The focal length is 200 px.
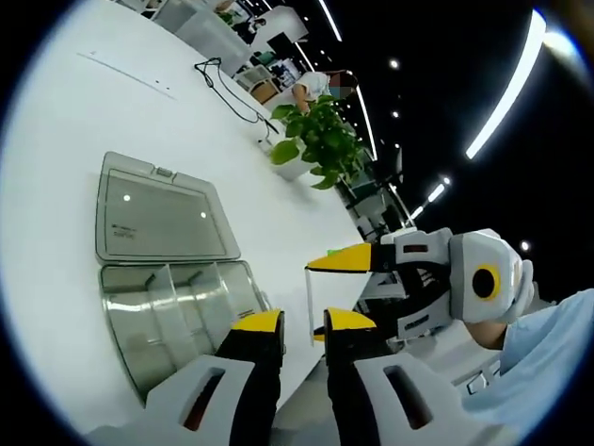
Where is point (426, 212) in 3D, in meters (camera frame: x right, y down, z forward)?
(3.638, -0.291, 4.723)

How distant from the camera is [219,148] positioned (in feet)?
1.276

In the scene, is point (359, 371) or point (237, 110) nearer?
point (359, 371)

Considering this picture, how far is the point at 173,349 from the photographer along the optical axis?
0.126 m

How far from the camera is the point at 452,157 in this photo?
296.9cm

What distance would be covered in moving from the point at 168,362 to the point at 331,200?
1.274 m

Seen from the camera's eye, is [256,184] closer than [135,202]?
No

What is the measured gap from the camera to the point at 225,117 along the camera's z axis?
497mm

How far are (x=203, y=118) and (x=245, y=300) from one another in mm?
410

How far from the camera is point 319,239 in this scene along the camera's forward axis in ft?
2.134

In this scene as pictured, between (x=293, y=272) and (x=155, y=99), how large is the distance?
44.6 cm

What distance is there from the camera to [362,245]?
139mm

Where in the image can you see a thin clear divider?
[310, 304]

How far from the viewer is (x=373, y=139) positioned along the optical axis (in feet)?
16.852

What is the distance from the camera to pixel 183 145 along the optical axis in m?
0.282

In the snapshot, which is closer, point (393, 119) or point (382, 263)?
point (382, 263)

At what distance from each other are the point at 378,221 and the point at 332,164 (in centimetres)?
523.2

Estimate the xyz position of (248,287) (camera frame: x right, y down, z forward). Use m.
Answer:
(-0.054, 0.071, 0.209)
